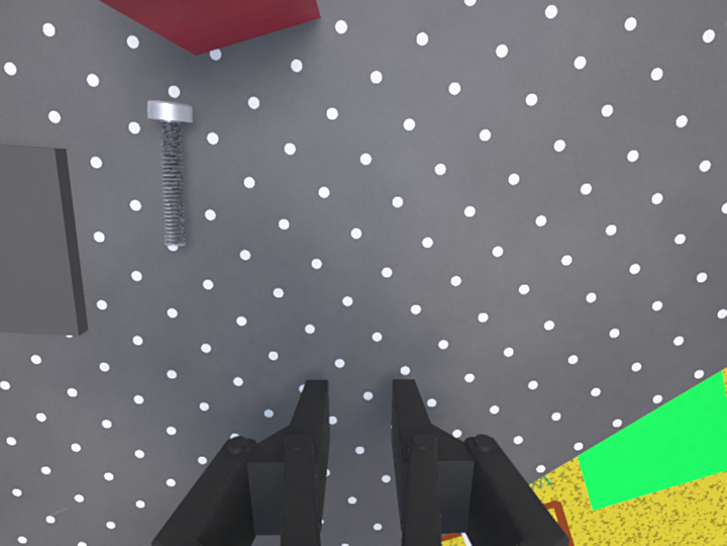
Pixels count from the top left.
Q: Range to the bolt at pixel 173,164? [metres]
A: 0.121
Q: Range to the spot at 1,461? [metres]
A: 0.157
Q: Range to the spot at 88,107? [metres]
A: 0.124
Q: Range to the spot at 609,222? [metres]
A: 0.135
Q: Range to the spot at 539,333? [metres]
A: 0.145
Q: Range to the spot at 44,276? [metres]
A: 0.132
